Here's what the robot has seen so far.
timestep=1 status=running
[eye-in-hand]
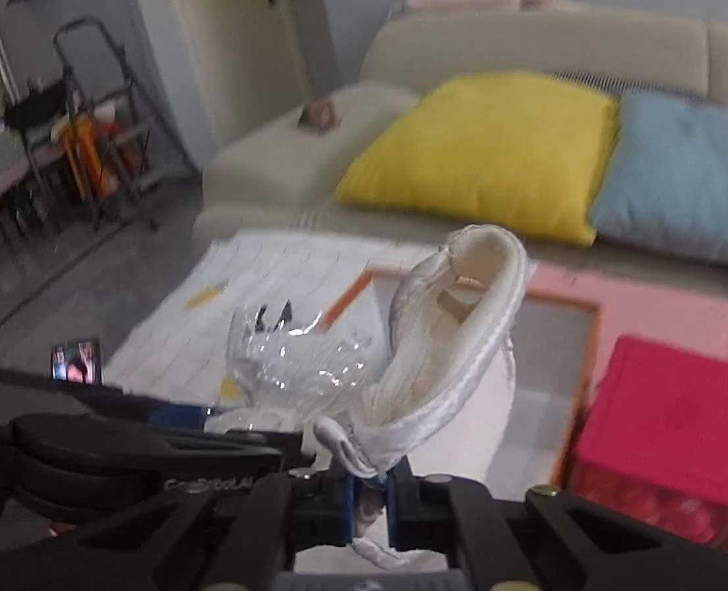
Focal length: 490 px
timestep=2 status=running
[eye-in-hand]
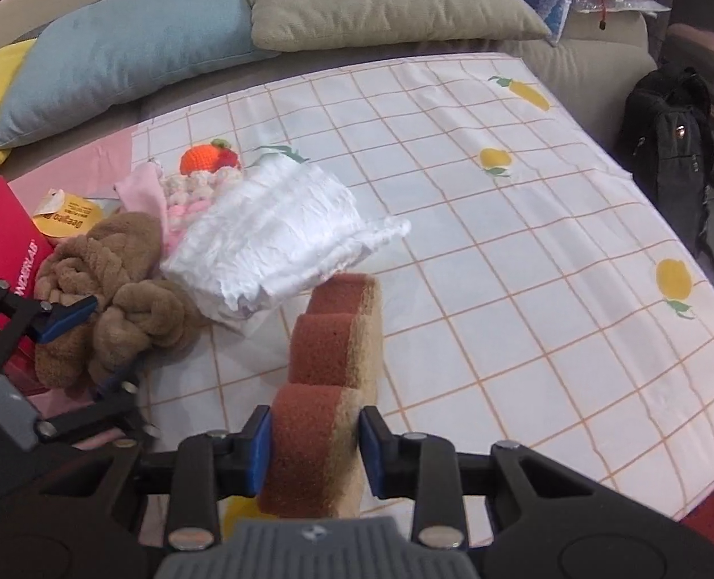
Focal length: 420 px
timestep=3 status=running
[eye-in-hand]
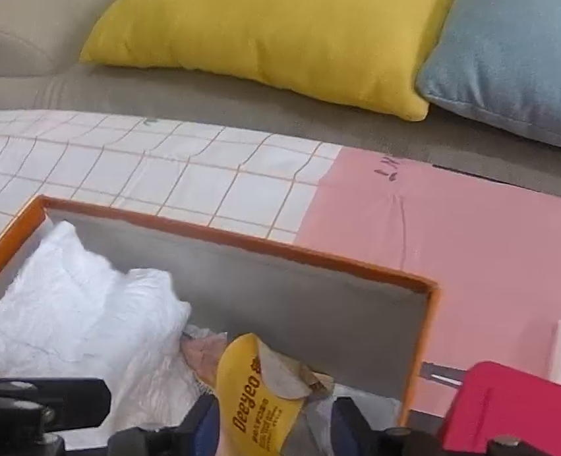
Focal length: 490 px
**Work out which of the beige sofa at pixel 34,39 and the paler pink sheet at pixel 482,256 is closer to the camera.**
the paler pink sheet

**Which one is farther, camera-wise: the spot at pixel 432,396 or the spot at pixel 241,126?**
the spot at pixel 241,126

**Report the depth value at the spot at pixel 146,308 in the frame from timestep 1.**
166.5 cm

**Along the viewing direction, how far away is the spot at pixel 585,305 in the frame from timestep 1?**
36.4 cm

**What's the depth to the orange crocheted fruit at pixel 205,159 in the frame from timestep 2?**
34.0 cm

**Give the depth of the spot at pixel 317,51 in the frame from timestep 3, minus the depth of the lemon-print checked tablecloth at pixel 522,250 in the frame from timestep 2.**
13.7 cm

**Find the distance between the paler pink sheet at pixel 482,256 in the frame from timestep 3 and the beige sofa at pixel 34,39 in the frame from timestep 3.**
71.4 cm

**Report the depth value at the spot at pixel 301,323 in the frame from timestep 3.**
24.3 cm

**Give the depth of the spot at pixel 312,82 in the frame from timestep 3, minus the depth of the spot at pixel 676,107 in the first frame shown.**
-22.0 cm

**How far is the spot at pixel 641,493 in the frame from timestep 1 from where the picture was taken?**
25.0 cm

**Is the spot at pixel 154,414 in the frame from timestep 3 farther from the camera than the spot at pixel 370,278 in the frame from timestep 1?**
no

